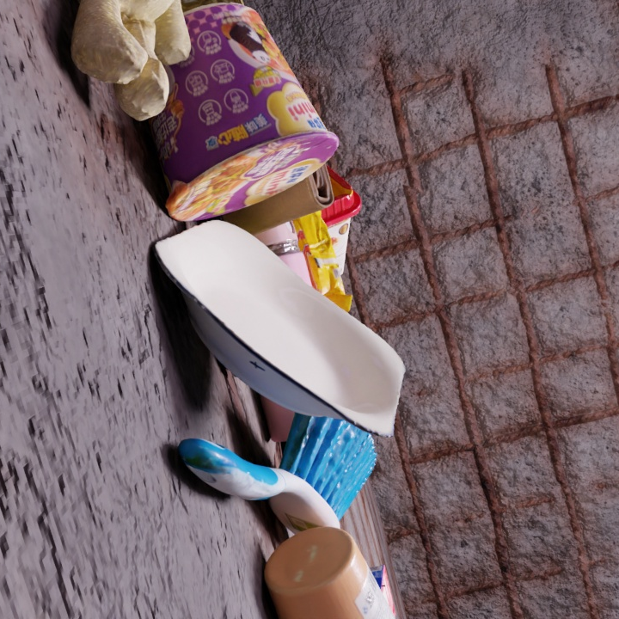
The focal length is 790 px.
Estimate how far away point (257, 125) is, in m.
0.43
